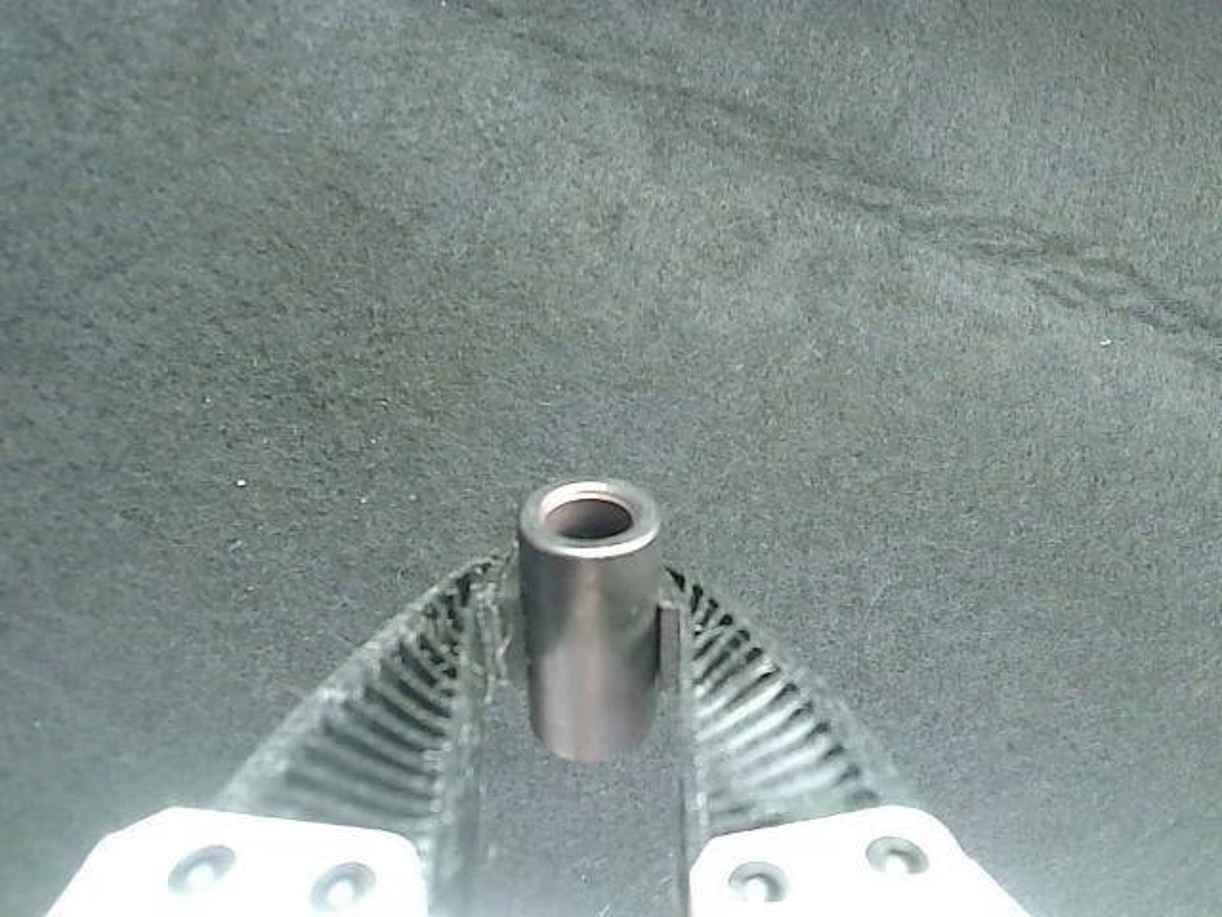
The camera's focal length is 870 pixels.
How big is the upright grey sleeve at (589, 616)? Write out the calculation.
Real size: about 4.1 cm
Edge pixels: (589, 480), (589, 763)
Apparent size = 763 - 480 = 283 px
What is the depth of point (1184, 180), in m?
0.231
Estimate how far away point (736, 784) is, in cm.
8.8
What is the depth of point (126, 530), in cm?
15.7
